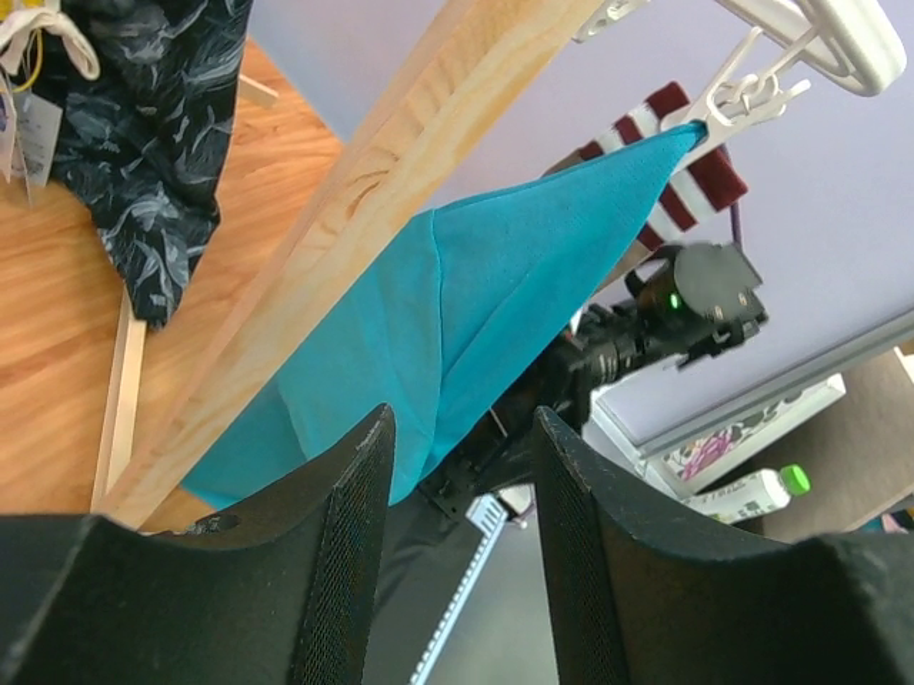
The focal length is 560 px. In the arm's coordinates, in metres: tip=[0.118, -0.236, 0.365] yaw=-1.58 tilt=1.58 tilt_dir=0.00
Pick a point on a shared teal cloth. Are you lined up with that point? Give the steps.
Shared teal cloth: at (550, 239)
Spot straight below the gripper: (133, 660)
Error right in the picture ≈ 0.050 m
Error up in the picture ≈ 0.121 m
Picture right, in the arm's axes = (cos(yaw), sin(yaw)) = (cos(-1.58), sin(-1.58)) = (-0.009, -1.000)
Picture up, in the arm's axes = (-sin(yaw), cos(yaw)) = (1.000, -0.009)
Move = error right * picture right + error up * picture up = 0.050 * (-0.009, -1.000) + 0.121 * (1.000, -0.009) = (0.121, -0.051) m
New position = tip + move = (0.118, -0.236) + (0.121, -0.051) = (0.239, -0.287) m
Distance to move = sqrt(0.121^2 + (-0.051)^2) = 0.131 m
Lined up (within 0.02 m)? 0.131 >= 0.02, so no
